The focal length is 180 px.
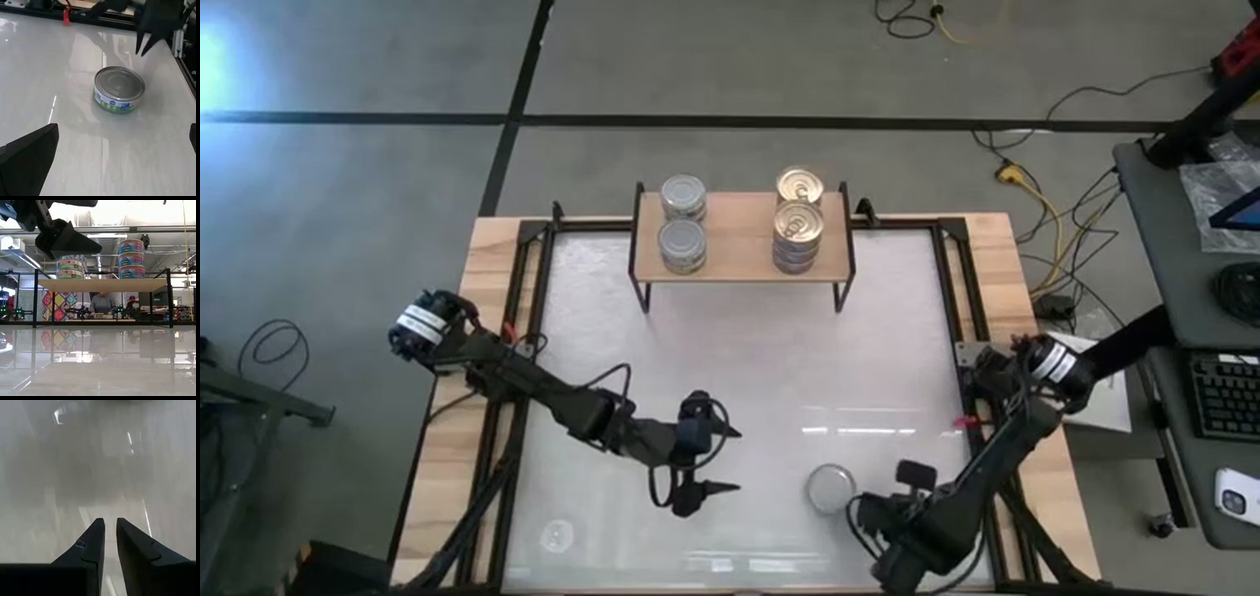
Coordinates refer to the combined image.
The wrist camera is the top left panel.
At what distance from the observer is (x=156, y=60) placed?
42.2 cm

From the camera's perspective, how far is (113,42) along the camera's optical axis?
456mm

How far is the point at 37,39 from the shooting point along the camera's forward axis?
0.413 meters

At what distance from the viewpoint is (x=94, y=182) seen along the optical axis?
0.700 feet

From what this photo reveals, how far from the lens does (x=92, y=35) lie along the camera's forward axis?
0.462 metres

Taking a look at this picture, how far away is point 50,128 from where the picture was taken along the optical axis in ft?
0.321

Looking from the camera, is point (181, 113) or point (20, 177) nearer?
point (20, 177)

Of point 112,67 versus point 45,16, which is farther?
point 45,16

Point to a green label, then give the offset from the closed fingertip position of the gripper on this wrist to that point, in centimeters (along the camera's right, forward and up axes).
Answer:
(116, 105), offset (1.2, 16.8, 0.9)

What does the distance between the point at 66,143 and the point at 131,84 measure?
5.49 inches

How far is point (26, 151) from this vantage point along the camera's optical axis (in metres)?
0.074

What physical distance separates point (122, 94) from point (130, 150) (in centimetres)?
8.4

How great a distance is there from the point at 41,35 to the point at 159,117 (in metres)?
0.327

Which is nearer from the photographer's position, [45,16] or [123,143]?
[123,143]

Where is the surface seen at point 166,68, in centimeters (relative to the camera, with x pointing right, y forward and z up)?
(16.1, 40.4, 6.8)

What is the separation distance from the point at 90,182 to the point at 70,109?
0.388 ft

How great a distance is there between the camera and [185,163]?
24.4 cm

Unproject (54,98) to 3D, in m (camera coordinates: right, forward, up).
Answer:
(-0.072, 0.298, -0.001)
